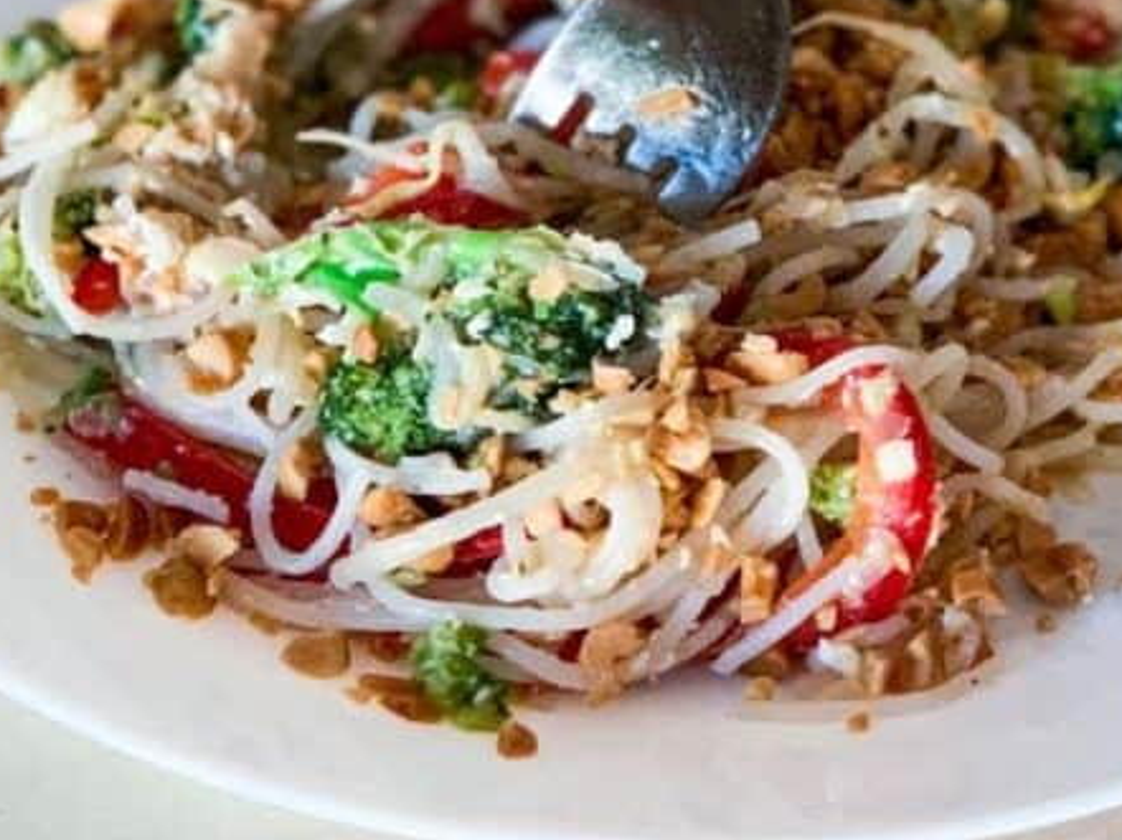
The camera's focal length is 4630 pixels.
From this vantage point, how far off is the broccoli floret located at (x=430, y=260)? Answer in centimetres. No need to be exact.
Maybe 55 cm.
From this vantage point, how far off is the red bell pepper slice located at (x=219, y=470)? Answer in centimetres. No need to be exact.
Maybe 55 cm.
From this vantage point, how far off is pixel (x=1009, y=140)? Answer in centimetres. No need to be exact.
Maybe 58 cm.
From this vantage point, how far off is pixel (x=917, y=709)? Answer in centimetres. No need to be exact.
Maybe 52 cm.
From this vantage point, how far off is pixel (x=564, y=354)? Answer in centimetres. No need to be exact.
Maybe 54 cm.
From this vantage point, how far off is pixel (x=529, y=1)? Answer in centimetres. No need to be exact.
Maybe 63 cm.
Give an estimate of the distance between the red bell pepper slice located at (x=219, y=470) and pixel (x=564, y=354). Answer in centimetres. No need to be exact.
5 cm or so.
